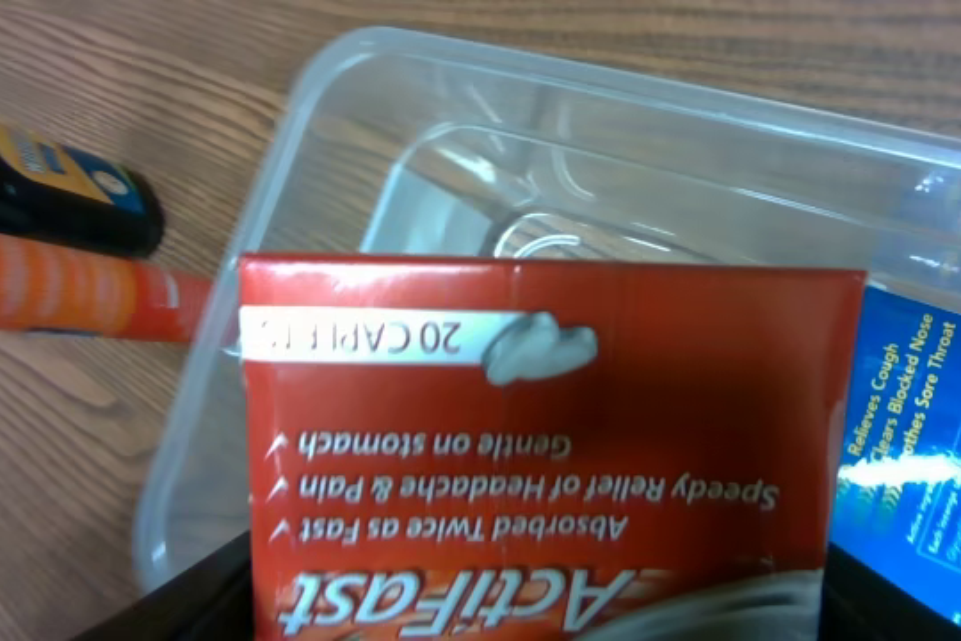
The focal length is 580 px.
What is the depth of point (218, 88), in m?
0.275
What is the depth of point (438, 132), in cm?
23.1
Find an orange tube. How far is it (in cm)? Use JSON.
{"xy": [38, 285], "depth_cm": 16.4}
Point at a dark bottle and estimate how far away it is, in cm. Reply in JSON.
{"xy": [45, 193], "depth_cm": 22.5}
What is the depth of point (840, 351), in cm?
6.5
